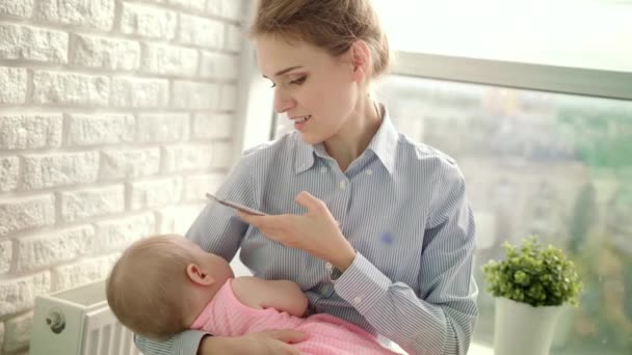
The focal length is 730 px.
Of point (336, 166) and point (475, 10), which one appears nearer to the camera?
point (336, 166)

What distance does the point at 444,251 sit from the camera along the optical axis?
1.75 metres

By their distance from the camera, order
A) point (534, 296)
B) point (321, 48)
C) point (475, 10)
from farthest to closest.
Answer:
1. point (475, 10)
2. point (534, 296)
3. point (321, 48)

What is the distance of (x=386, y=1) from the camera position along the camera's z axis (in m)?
2.81

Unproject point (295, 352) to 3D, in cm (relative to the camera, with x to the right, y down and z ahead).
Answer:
(-4, 36, 150)

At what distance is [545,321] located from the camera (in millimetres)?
2281

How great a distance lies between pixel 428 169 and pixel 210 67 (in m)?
1.10

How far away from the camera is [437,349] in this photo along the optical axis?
5.49 ft

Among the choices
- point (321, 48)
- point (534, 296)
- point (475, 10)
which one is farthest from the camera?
point (475, 10)

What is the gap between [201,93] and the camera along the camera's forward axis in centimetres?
257

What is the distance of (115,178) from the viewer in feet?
7.16

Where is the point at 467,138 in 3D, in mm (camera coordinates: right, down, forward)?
(567, -146, 2740)

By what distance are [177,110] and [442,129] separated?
101 cm

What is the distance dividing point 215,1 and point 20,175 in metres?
1.04

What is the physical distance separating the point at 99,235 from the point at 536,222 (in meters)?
1.52

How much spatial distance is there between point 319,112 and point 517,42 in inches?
47.7

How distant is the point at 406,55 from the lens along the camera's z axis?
9.08 ft

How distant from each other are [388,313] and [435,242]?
0.75 feet

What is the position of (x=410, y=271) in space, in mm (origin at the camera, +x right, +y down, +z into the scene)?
(228, 228, 1772)

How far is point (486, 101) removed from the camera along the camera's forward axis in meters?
2.70

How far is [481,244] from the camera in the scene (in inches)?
108

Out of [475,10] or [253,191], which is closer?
[253,191]

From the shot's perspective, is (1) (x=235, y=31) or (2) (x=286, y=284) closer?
(2) (x=286, y=284)
